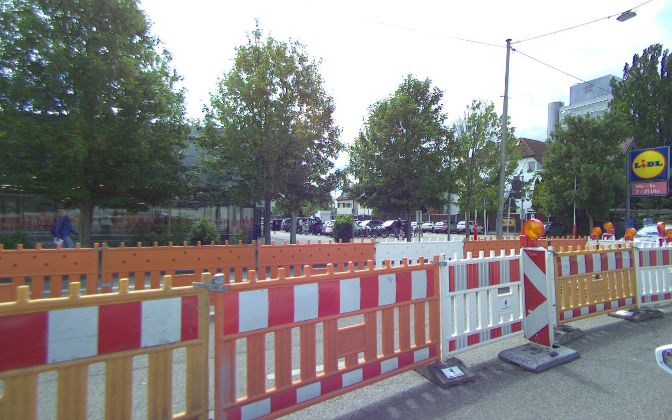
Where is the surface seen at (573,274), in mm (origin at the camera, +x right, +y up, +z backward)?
(3276, -830, -4806)

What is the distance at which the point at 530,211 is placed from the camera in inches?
1486

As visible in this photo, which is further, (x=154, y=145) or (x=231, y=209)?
(x=231, y=209)

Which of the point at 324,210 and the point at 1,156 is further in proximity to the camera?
the point at 324,210

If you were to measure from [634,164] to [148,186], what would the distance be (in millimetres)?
35407

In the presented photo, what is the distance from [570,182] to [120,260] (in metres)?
35.0

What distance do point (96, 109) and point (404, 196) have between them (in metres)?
12.7

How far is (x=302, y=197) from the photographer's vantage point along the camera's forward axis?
16.4 m

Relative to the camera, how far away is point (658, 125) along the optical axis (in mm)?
53511

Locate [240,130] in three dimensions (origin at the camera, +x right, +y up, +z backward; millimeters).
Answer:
(-4119, 3300, -14490)

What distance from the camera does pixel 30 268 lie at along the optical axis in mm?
4524

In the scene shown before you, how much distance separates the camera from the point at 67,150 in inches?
376

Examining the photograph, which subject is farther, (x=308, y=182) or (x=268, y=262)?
(x=308, y=182)

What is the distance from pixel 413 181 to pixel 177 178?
9568 mm

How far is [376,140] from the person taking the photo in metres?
16.8

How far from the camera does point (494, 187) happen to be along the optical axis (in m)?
20.3

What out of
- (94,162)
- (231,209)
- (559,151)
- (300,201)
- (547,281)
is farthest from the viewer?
(559,151)

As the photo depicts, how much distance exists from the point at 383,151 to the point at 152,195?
10346mm

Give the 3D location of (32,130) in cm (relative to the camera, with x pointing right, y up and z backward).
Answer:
(-852, 221, -959)

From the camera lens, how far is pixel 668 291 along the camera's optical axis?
5.95m

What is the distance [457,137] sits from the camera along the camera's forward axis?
55.6 feet

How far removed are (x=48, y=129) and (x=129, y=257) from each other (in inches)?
327

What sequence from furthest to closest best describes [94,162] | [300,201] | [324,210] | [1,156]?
[324,210] → [300,201] → [94,162] → [1,156]
